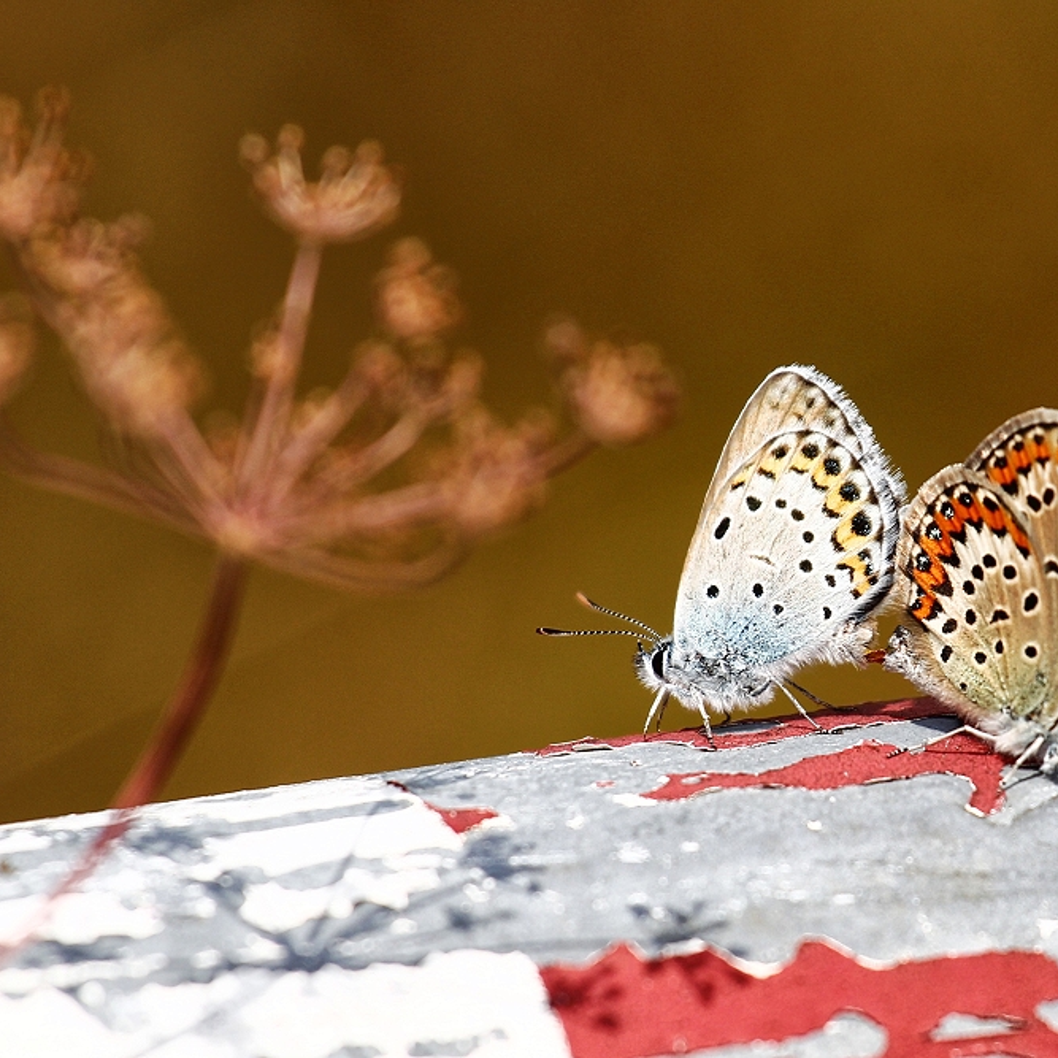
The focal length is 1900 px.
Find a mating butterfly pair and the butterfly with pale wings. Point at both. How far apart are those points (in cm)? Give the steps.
Mating butterfly pair: pixel (892, 557), depth ≈ 10.1 cm
Butterfly with pale wings: pixel (1004, 595), depth ≈ 9.5 cm
Difference in the image plane ≈ 0.5 cm
Depth difference = 10.1 − 9.5 = 0.6 cm
Straight-line distance = √(difference in the image plane² + depth difference²) = √(0.5² + 0.6²) = 0.8 cm
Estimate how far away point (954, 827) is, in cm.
7.0
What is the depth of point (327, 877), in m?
0.067
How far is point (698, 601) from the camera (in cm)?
10.9
